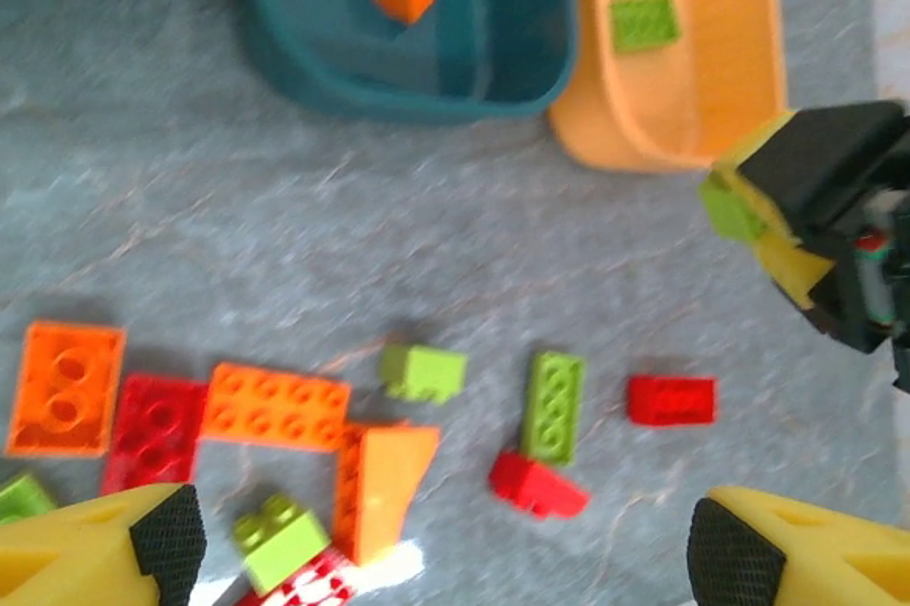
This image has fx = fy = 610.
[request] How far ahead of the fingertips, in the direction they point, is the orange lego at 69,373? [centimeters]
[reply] Around 12.2 centimeters forward.
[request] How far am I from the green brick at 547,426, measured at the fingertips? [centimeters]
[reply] My estimate: 27.4 centimeters.
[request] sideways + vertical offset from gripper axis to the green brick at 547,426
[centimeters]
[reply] Aligning the claw with the green brick at 547,426 in the gripper frame takes 5.9 centimeters right and 15.5 centimeters down.
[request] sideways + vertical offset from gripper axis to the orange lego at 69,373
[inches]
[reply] It's 5.6 inches left and 2.3 inches down in the gripper's frame.
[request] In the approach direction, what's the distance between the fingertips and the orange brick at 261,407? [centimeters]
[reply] 15.4 centimeters forward.
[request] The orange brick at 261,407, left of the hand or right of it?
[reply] From what I can see, left.
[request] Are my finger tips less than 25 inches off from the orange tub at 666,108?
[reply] Yes.
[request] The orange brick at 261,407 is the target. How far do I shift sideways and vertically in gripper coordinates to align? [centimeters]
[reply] Go 8.3 centimeters left and 9.6 centimeters down.
